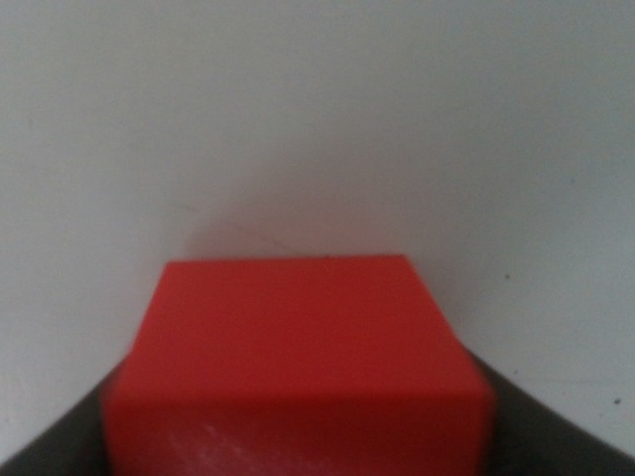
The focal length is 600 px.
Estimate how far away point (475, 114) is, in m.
0.116
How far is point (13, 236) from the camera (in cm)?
12.2
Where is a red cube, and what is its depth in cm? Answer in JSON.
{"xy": [296, 372], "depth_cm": 8.4}
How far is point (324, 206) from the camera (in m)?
0.121
